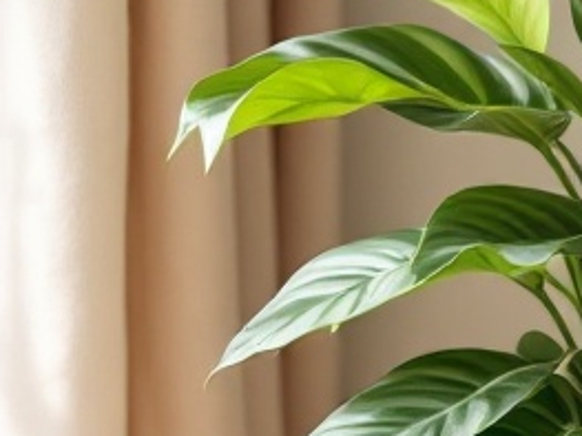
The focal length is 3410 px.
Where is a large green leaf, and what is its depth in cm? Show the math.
Location: (364, 85)
Edge pixels: (191, 89), (545, 89)
Apparent size = 545 - 191 = 354 px
Actual size ≈ 20.2 cm
Depth = focal length * actual size / apparent size = 3410 * 20.2 / 354 = 194.6 cm
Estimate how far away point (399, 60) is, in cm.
194.7
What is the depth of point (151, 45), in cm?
246.2
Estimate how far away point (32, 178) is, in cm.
235.2
